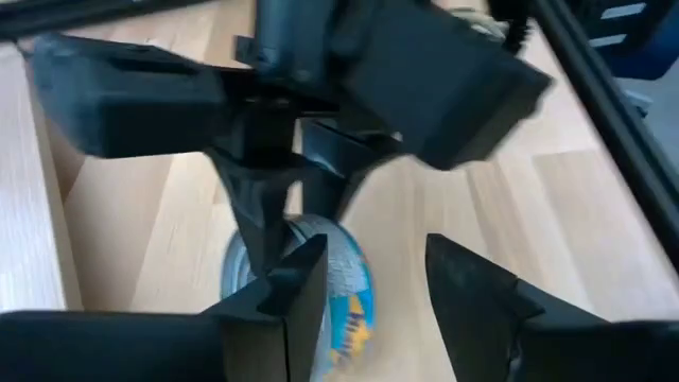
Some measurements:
Is the surface at (272, 127) nearer the camera than the surface at (49, 278) is?
yes
camera to the surface at (109, 236) distance pls
[centimeters] No need to be exact.
about 26 cm
Now determine: the surface at (568, 94) or the surface at (539, 231), which is farther from the camera?
the surface at (568, 94)
Depth of the surface at (538, 83) from the viewer? [centimeters] No need to be exact.
about 9 cm
Given 10 cm, is the surface at (250, 308) nearer the camera than that?
yes
